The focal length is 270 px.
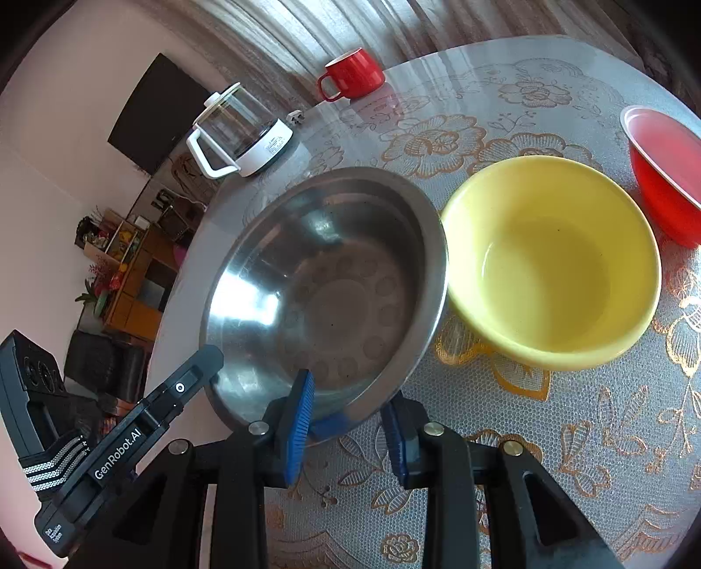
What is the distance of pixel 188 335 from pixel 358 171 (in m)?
0.301

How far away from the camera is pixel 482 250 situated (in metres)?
0.134

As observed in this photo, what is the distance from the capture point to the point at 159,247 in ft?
7.477

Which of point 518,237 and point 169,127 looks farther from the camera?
point 169,127

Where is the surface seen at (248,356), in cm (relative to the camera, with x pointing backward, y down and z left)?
(-18.0, 3.5, 6.8)

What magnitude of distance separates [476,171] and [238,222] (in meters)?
0.340

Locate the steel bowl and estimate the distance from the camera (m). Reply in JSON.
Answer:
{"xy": [332, 288], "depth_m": 0.188}

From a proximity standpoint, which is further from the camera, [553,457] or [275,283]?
[275,283]

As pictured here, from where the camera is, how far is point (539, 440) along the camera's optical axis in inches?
3.54

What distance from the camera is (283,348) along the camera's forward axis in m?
0.187

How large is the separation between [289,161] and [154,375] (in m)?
0.411

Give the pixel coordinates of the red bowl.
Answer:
(666,174)

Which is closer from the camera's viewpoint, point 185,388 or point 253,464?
point 253,464

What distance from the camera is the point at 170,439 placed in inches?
9.88

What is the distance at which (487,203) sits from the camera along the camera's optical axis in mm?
124

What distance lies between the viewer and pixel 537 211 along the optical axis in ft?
0.389

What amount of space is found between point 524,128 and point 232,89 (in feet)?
1.440

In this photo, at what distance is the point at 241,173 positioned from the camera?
43.9 centimetres

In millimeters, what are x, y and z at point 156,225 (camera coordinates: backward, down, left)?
(-2235, -852, 1978)

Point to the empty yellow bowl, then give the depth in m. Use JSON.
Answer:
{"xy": [552, 262], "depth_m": 0.117}
